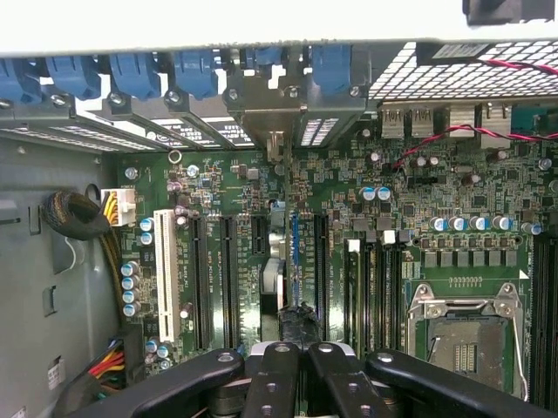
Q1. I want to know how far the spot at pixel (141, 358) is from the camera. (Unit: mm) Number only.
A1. 227

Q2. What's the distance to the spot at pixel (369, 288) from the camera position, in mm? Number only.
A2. 227

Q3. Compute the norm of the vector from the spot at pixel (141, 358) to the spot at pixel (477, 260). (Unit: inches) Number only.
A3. 9.0

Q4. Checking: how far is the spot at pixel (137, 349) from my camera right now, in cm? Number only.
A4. 22.4

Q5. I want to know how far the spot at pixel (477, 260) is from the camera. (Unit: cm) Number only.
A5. 22.0

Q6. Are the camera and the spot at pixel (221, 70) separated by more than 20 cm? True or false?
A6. false

